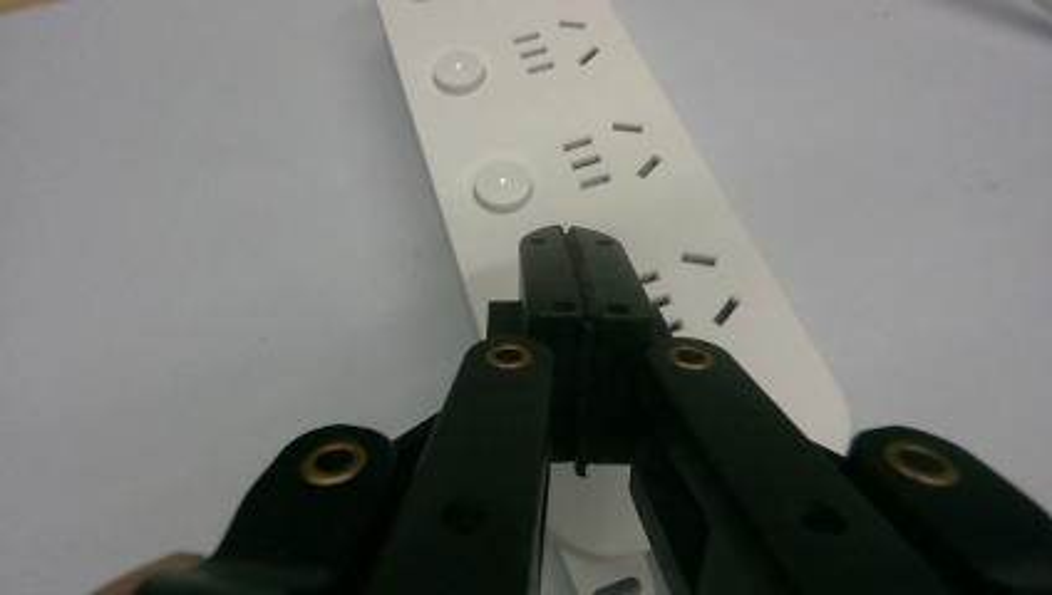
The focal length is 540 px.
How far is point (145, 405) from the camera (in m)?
0.147
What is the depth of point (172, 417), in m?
0.145
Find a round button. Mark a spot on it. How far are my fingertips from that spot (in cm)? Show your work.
Where the fingertips would meet: pixel (575, 328), depth: about 11.2 cm
Round button: pixel (502, 187), depth: about 13.1 cm
Ahead = object depth - fingertip depth = 13.1 - 11.2 = 1.9 cm
Right of the fingertips: about -1.6 cm
Down from the fingertips: about -3.3 cm
Straight-line distance = sqrt(ahead^2 + right^2 + down^2) = sqrt(1.9^2 + (-1.6)^2 + (-3.3)^2) = 4.1 cm
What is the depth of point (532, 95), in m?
0.145
